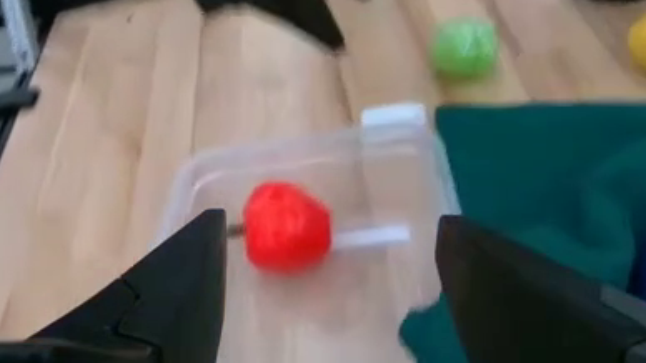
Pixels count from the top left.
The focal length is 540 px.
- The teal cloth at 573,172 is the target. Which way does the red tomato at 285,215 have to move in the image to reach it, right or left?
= right
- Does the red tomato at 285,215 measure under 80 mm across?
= Yep.
